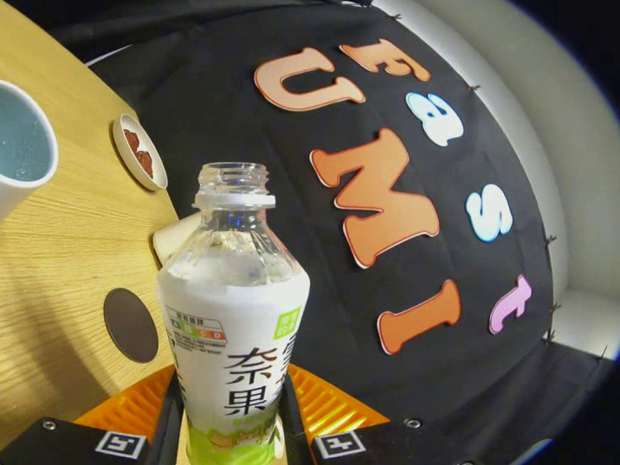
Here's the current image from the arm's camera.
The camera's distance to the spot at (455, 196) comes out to 75.2 cm.
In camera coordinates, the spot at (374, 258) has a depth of 66.8 cm.
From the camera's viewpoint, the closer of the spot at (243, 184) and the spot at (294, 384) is the spot at (243, 184).
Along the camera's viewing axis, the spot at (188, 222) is 37.4 cm out.
